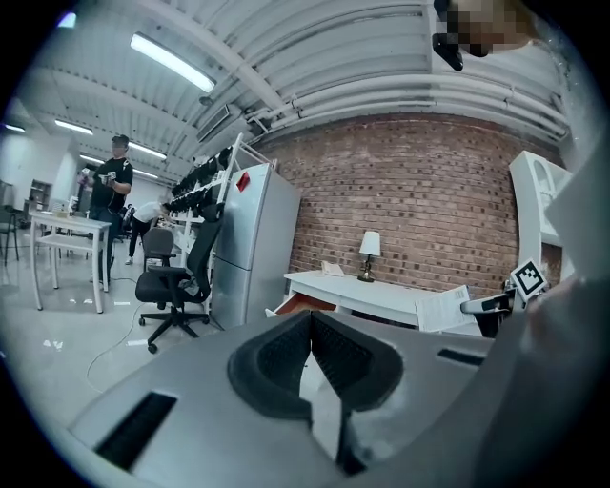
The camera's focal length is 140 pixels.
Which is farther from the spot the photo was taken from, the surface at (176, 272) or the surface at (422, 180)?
the surface at (422, 180)

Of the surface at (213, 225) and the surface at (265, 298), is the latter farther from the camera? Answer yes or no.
yes

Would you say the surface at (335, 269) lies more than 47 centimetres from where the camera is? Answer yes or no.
yes

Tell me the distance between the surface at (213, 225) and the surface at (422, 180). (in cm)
176.5 centimetres

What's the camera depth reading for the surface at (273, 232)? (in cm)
119.5 centimetres

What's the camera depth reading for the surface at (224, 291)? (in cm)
111.6 centimetres

